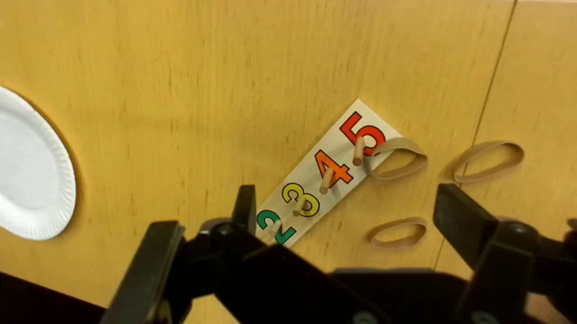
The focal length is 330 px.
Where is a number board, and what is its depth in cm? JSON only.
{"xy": [359, 123], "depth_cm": 28.6}
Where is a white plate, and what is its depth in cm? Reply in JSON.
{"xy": [37, 171], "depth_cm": 44.1}
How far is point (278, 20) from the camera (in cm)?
28.7
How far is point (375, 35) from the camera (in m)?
0.269
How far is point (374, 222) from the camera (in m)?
0.326
